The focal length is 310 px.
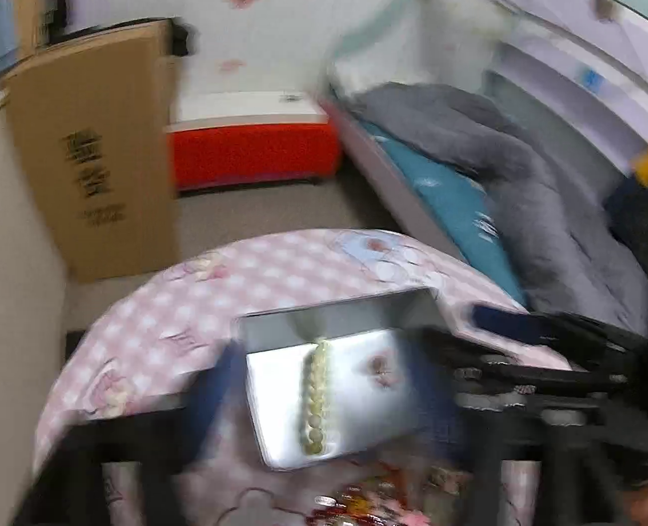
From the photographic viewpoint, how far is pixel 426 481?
0.609ft

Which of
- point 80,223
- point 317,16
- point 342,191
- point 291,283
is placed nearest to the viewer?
point 291,283

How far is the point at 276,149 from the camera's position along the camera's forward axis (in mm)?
1246

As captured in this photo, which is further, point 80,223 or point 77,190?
point 80,223

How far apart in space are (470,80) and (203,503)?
2248mm

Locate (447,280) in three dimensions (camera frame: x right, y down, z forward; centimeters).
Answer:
(13.3, 1.9, 31.5)

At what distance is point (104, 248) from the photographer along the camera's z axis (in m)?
0.855

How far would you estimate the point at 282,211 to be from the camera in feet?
4.473

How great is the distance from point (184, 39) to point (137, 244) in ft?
2.514

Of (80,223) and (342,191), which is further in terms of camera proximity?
(342,191)

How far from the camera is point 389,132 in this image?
115.0 centimetres

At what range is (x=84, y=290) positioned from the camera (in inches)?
35.63

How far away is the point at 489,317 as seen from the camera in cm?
17.0

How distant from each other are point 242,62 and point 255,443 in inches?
58.13

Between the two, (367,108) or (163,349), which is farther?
(367,108)

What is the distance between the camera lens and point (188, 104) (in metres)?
1.123

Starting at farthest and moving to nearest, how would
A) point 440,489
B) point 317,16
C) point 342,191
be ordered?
point 342,191
point 317,16
point 440,489

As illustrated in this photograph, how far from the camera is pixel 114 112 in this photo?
22.17 inches

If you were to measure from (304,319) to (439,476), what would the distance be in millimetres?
169

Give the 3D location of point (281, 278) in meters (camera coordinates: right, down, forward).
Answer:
(-0.038, 0.014, 0.281)

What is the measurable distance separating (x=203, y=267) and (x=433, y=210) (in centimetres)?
80.5

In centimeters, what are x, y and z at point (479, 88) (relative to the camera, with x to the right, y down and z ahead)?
(106.1, -119.1, 167.0)

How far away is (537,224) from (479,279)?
588mm
